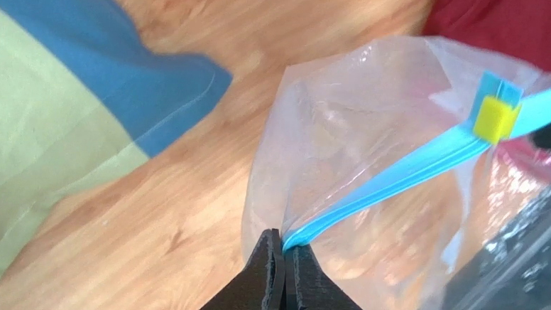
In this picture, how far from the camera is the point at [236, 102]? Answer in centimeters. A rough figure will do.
42
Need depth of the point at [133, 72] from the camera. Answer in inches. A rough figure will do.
12
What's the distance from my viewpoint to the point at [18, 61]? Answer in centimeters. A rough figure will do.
27
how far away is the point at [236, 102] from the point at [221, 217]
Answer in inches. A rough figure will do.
4
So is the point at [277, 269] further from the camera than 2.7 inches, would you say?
Yes
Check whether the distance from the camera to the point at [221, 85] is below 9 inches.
No
